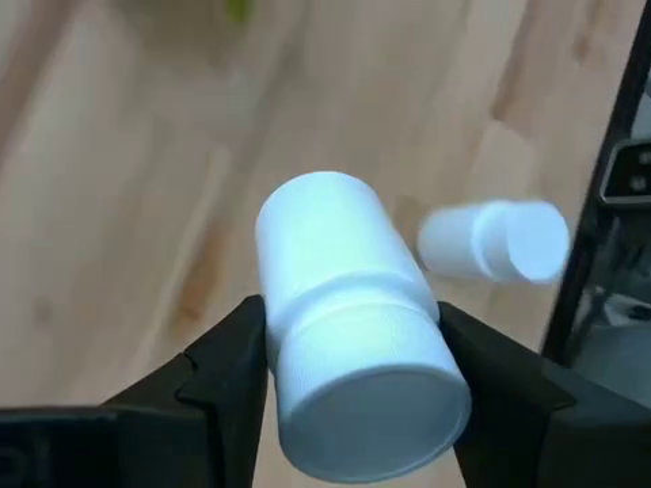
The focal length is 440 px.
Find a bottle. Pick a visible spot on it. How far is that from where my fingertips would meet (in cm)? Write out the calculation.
Where the fingertips would meet: at (357, 324), depth ~ 11.0 cm
Bottle: at (369, 380), depth ~ 7.2 cm
Ahead = object depth - fingertip depth = 7.2 - 11.0 = -3.8 cm
Right of the fingertips ~ -0.1 cm
Down from the fingertips ~ 0.3 cm
Straight-line distance = sqrt(ahead**2 + right**2 + down**2) = sqrt((-3.8)**2 + (-0.1)**2 + 0.3**2) = 3.8 cm
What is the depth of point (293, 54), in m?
0.241
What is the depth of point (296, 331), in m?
0.083
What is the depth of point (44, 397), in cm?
20.5
